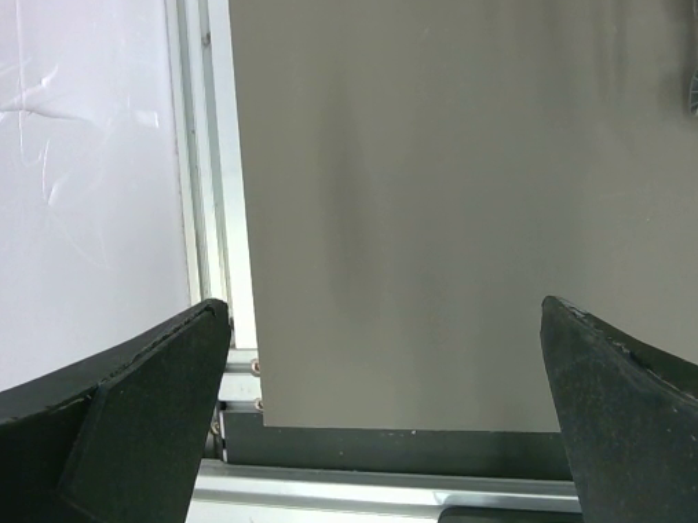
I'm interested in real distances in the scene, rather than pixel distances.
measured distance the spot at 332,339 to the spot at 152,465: 267 mm
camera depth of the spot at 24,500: 70 mm
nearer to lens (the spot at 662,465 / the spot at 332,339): The spot at 662,465
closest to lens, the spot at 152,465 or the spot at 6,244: The spot at 152,465
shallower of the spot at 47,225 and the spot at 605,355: The spot at 605,355
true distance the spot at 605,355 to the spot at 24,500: 97 mm
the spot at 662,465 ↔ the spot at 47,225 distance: 354 mm
